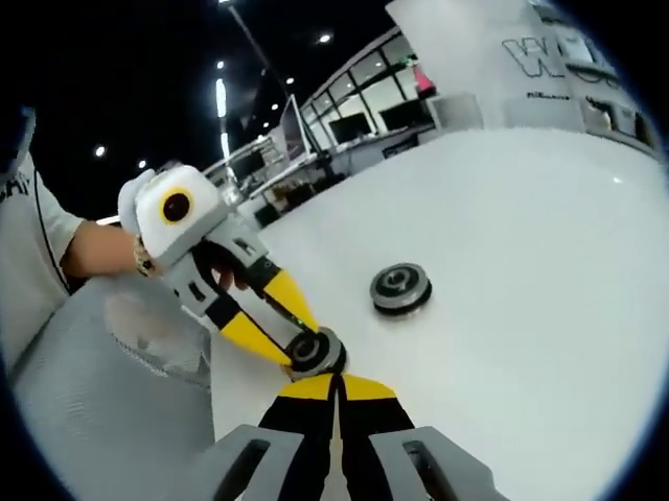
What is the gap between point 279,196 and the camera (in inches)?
165.67

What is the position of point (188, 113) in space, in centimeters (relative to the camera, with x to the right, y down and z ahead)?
(-244.0, -253.2, 233.8)

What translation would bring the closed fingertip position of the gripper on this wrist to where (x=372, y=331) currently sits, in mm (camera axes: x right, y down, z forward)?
(21, -17, 22)

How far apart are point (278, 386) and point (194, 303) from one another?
84 mm

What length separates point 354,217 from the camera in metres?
0.343

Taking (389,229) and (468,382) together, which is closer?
(468,382)

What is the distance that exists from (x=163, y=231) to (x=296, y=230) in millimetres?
334

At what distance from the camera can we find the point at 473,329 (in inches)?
4.36

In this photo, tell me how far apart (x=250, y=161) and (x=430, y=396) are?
3.821 m

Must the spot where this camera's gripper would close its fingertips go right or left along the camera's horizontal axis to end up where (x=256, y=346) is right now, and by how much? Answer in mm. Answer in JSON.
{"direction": "left", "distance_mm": 55}

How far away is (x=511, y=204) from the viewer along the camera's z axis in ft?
0.615

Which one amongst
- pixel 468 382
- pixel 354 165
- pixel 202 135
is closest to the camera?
pixel 468 382

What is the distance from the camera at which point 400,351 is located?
0.124 m

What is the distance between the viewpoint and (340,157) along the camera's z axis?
2357 mm

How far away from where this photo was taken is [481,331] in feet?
0.350

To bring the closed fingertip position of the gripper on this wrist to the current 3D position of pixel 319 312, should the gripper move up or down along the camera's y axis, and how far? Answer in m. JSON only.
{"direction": "up", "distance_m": 0.022}

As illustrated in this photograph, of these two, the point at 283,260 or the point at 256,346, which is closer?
the point at 256,346

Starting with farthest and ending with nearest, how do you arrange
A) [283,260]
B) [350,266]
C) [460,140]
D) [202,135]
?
[202,135], [460,140], [283,260], [350,266]

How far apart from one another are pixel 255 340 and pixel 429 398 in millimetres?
106

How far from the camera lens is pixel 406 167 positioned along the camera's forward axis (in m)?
0.502

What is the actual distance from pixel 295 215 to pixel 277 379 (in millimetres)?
462

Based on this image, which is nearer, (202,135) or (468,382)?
(468,382)

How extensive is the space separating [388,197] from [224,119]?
176.87 inches

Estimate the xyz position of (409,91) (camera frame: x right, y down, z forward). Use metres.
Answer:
(1.080, -2.644, 2.407)

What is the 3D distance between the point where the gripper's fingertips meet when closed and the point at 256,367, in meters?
0.085

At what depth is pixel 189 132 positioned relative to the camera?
9.262 feet

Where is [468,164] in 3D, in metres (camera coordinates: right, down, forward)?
(0.262, -0.205, 0.348)
